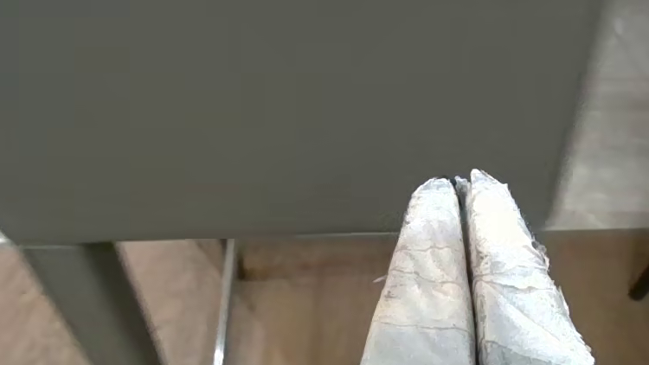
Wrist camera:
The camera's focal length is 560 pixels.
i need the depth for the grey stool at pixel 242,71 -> 30.3 centimetres
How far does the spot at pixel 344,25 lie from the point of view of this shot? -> 28.2 centimetres
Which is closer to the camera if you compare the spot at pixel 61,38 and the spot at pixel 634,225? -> the spot at pixel 61,38
